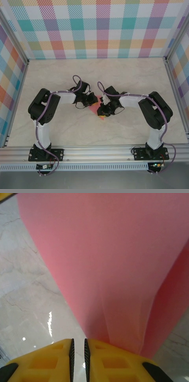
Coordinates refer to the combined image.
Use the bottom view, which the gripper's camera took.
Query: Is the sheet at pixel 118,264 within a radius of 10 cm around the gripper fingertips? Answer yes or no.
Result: Yes
